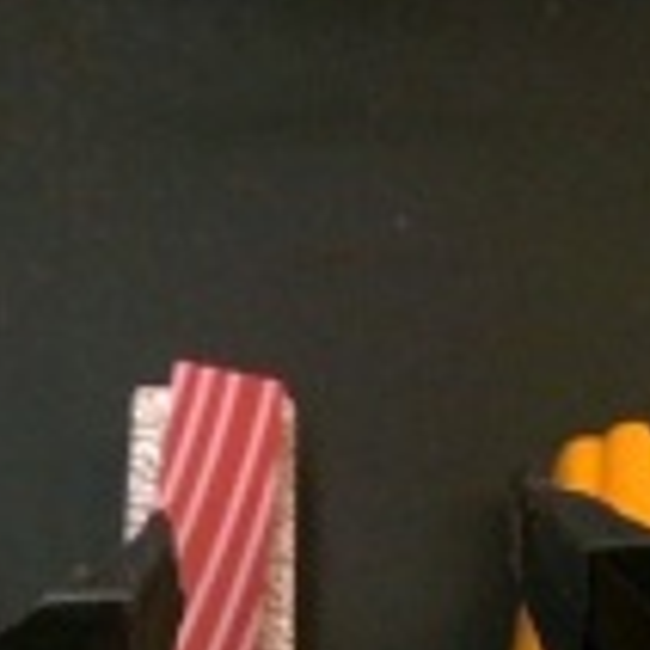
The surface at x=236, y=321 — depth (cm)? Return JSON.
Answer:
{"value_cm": 21.4}
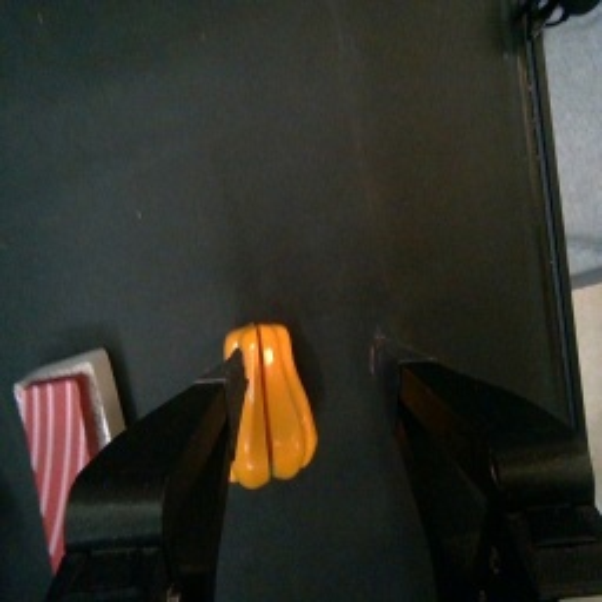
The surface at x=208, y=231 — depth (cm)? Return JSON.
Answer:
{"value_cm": 19.2}
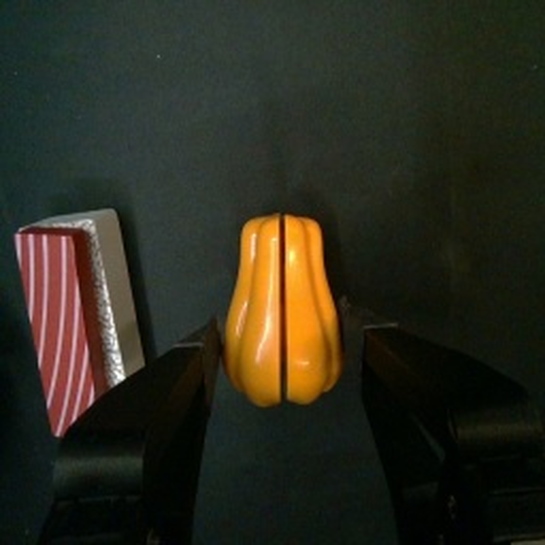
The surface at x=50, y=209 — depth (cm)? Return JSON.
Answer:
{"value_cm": 16.0}
